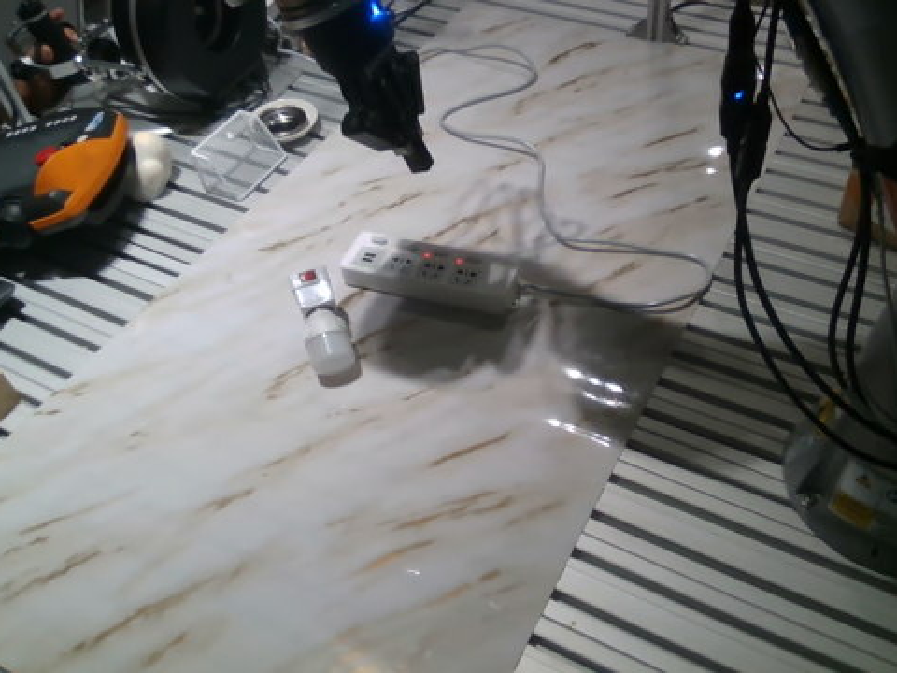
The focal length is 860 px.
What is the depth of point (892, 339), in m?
0.684
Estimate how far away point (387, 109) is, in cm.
78.8
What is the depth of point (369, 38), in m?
0.736
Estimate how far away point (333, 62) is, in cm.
74.4
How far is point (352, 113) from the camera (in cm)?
76.0
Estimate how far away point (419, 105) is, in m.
0.832
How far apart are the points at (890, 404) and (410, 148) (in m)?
0.485
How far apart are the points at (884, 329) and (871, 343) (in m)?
0.015
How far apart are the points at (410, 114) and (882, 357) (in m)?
0.475
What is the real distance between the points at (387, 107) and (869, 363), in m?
0.475
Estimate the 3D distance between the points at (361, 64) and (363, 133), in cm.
5.9
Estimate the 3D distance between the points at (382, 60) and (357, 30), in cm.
5.8
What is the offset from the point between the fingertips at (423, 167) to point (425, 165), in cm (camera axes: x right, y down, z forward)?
0.4, 0.1, -1.5
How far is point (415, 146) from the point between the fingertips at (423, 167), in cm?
3.1
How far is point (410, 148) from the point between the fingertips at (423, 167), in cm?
3.2
